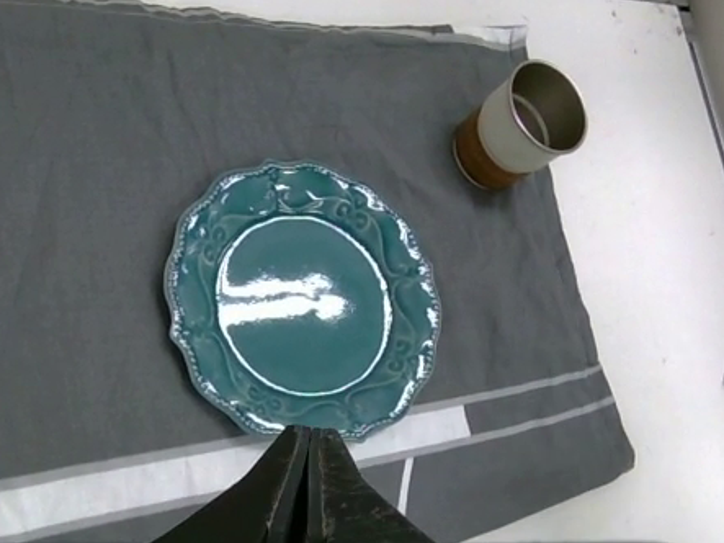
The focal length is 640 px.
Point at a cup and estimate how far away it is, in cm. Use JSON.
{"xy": [530, 123], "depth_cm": 52.3}
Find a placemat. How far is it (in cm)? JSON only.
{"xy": [31, 138], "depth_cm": 39.9}
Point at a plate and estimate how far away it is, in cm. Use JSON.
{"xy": [304, 309], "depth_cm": 45.6}
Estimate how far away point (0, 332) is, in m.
0.373
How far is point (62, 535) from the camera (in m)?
0.371
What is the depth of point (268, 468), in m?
0.112
